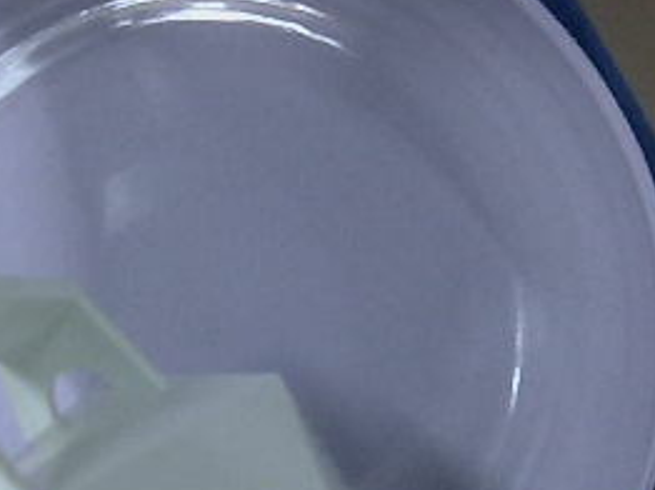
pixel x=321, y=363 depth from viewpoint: 27 centimeters
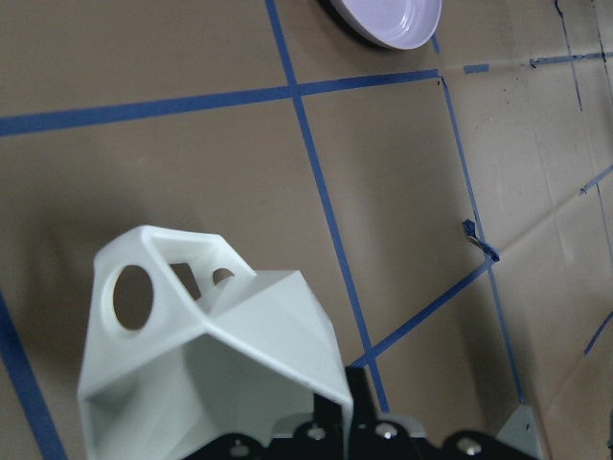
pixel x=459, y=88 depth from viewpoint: 54 centimeters
